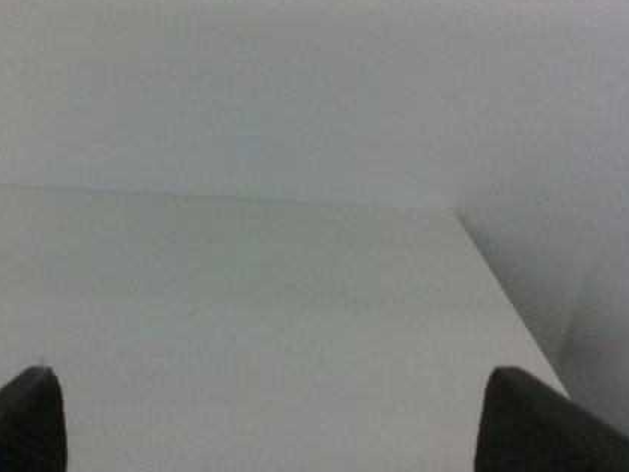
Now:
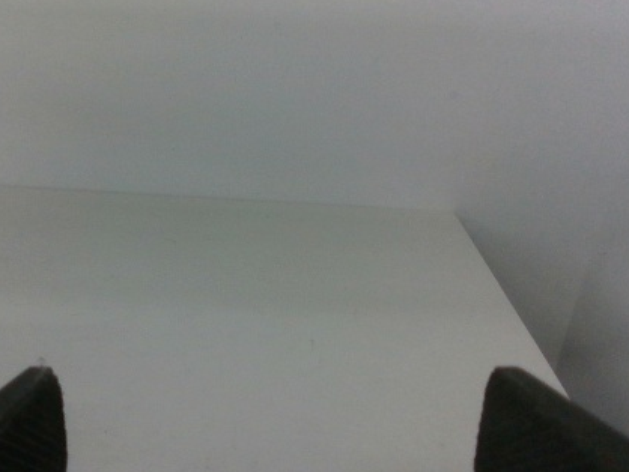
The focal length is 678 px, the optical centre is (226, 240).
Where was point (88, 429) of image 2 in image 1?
[87, 429]
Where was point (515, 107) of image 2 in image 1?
[515, 106]
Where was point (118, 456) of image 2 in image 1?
[117, 456]
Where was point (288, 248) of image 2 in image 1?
[287, 248]
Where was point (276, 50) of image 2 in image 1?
[275, 49]
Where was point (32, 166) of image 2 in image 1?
[31, 165]
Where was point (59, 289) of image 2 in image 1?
[58, 288]
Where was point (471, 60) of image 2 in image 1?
[471, 59]
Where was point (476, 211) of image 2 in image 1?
[476, 210]
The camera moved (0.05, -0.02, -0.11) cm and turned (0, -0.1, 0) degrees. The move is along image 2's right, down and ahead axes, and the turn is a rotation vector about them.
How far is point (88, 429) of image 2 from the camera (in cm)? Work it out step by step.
Match in image 1: (87, 429)
Lens distortion: small
With the camera's turn undone = (87, 429) rotated by (0, 0.1, 0) degrees = (88, 429)
Parallax in x = 88 - 88 = 0 px, too small to triangulate
Depth ≈ 36.7 cm
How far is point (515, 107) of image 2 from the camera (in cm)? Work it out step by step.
Match in image 1: (515, 106)
Lens distortion: small
With the camera's turn undone = (515, 106) rotated by (0, 0.1, 0) degrees = (516, 106)
Parallax in x = 516 - 515 = 1 px, too small to triangulate
Depth ≈ 61.0 cm
